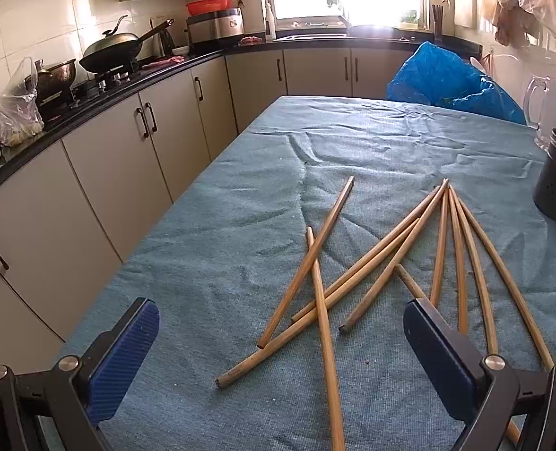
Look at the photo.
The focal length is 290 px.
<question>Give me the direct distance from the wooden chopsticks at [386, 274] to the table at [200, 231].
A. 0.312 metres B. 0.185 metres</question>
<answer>B.</answer>
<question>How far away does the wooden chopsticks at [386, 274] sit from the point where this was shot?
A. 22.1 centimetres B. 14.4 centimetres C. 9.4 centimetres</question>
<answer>A.</answer>
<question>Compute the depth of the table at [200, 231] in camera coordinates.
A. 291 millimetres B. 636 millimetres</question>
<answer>A.</answer>
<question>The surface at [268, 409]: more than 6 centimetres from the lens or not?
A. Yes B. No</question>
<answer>A.</answer>
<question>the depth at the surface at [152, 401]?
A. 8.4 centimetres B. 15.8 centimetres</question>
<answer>B.</answer>
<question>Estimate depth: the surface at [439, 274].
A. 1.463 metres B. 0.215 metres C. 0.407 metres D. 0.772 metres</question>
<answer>B.</answer>
